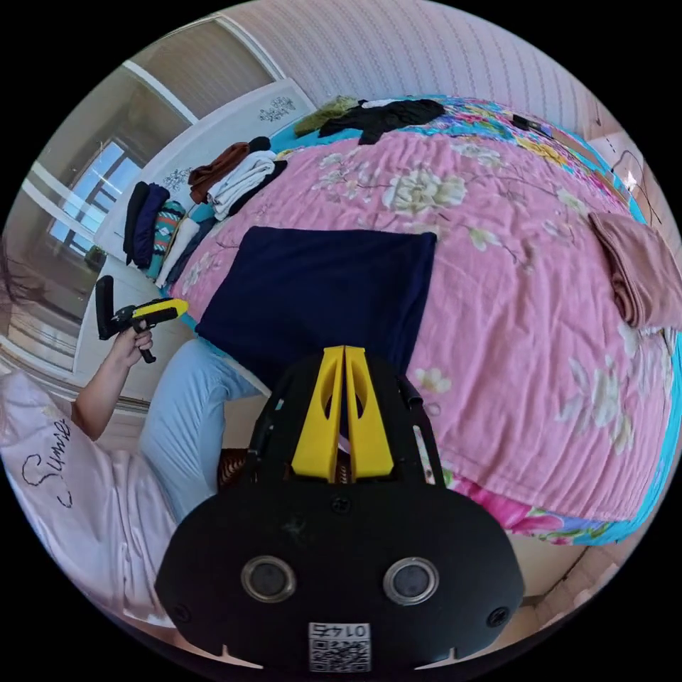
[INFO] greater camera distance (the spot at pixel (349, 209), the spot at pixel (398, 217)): The spot at pixel (349, 209)
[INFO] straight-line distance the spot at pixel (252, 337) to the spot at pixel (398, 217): 385 millimetres
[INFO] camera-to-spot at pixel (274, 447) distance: 64 millimetres
